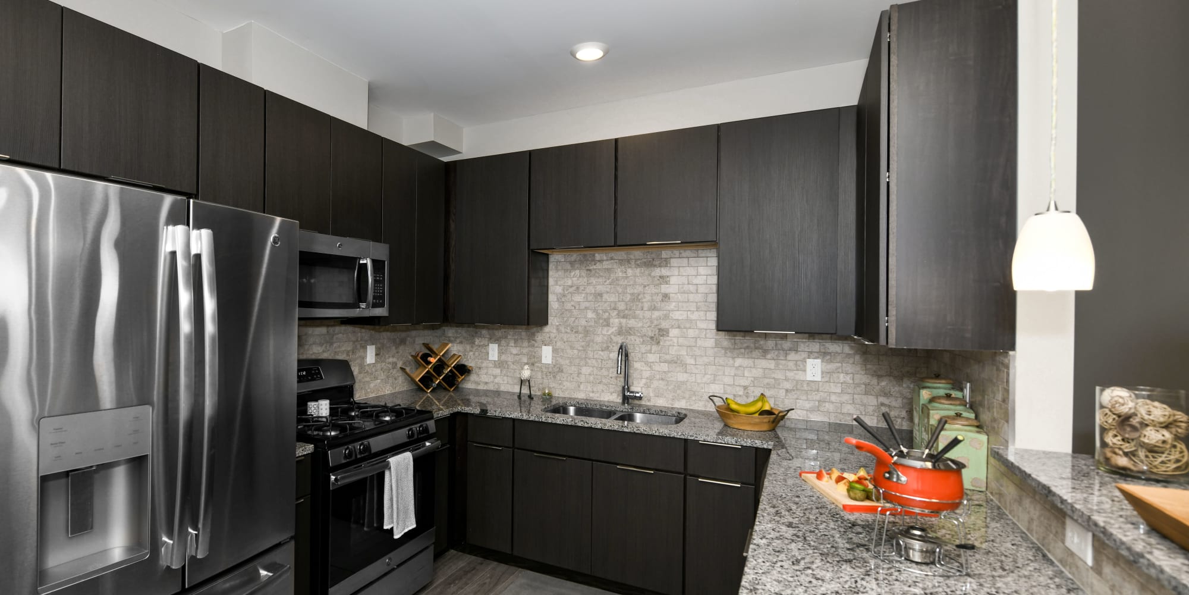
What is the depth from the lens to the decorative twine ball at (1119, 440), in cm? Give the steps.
Edges: (1103, 433), (1135, 449)
Physical span parallel to the image plane ≈ 8.3 cm
Apparent span = √((1135 - 1103)² + (449 - 433)²) = 36 px
Focal length ≈ 540 px
Distance from the camera = focal length · physical span / apparent span = 540 · 8.3 / 36 = 124.5 cm
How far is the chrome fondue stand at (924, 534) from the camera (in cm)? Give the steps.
Edges: (872, 545), (976, 545)
Physical span parallel to the image plane ≈ 25.8 cm
Apparent span = 976 - 872 = 104 px
Distance from the camera = focal length · physical span / apparent span = 540 · 25.8 / 104 = 134.0 cm
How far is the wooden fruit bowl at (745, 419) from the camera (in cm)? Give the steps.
Edges: (716, 412), (793, 410)
Physical span parallel to the image plane ≈ 36.7 cm
Apparent span = √((793 - 716)² + (412 - 410)²) = 77 px
Distance from the camera = focal length · physical span / apparent span = 540 · 36.7 / 77 = 257.4 cm
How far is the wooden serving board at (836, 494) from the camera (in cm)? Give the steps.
Edges: (799, 474), (877, 512)
Physical span parallel to the image plane ≈ 26.0 cm
Apparent span = √((877 - 799)² + (512 - 474)²) = 87 px
Distance from the camera = focal length · physical span / apparent span = 540 · 26.0 / 87 = 161.4 cm
